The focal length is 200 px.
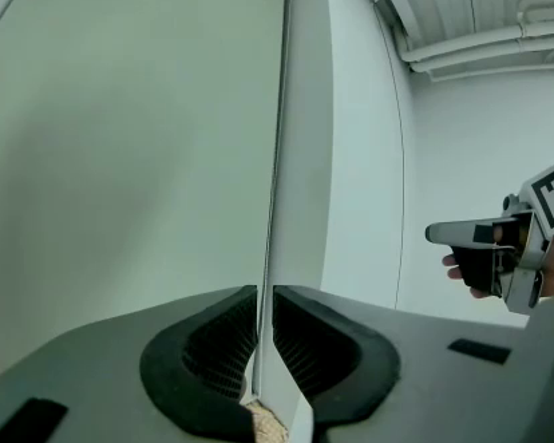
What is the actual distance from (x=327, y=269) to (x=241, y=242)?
0.214 meters

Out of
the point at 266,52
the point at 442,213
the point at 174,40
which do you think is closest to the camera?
the point at 174,40

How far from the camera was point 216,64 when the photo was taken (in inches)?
15.25

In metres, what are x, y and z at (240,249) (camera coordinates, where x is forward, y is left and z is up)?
(0.493, 0.089, -0.070)

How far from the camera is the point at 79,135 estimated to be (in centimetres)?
22.4

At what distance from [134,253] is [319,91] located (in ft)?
1.851

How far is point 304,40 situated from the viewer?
1.569ft

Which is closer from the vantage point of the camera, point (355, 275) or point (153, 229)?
point (153, 229)

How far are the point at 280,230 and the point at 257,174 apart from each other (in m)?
0.166

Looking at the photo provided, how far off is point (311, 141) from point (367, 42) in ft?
2.122

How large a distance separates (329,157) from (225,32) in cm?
44.1

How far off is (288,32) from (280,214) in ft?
2.102

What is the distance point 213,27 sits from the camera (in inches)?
14.16

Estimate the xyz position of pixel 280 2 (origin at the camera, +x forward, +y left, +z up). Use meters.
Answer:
(0.499, -0.028, 0.826)

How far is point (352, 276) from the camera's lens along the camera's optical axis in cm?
57.9

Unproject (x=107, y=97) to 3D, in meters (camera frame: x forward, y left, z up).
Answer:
(0.244, 0.301, 0.210)

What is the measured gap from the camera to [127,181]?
29.5 cm

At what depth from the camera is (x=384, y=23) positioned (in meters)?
0.928

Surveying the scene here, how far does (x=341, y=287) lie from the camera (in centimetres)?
53.6

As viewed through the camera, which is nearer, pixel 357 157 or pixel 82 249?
pixel 82 249

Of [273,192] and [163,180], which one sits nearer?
[163,180]

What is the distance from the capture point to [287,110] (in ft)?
1.764

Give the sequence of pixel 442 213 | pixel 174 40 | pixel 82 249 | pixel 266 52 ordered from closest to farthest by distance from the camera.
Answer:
pixel 82 249, pixel 174 40, pixel 266 52, pixel 442 213
